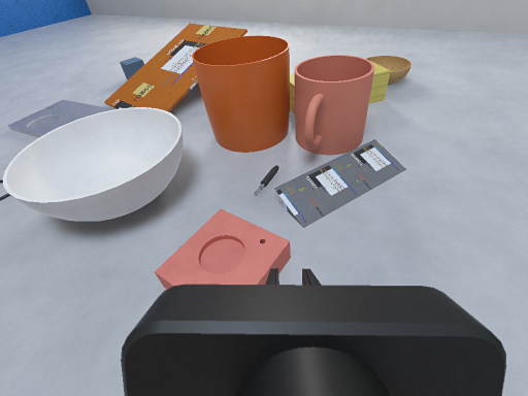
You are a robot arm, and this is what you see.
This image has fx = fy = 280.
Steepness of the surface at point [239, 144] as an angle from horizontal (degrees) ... 84°
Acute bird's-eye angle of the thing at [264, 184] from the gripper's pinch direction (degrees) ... 62°
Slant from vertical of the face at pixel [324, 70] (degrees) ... 0°
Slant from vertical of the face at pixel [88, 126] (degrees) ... 11°
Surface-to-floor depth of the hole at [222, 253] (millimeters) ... 5 millimeters
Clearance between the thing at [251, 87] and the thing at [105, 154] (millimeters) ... 44 millimeters
